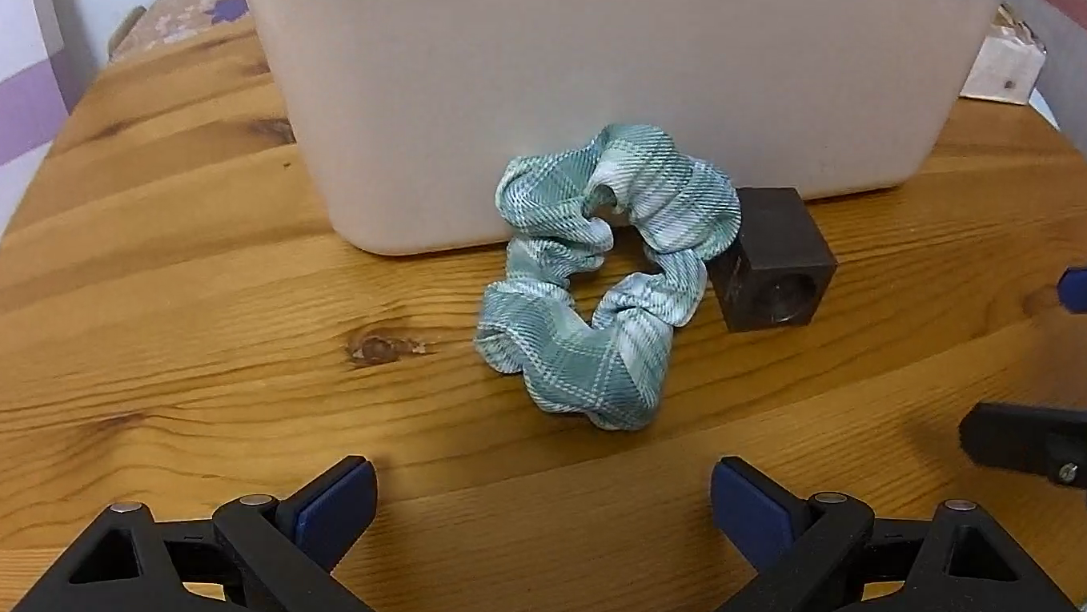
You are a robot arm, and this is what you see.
1. Let's figure out how wide the bunched-up teal cloth is. I need it in inches.
2.4
2. How long would a straight line from the bunched-up teal cloth at <607, 370> to the large beige tub at <451, 16> be (inches)?
4.1
3. Of the two, the large beige tub and the bunched-up teal cloth, which is closest to the camera?
large beige tub
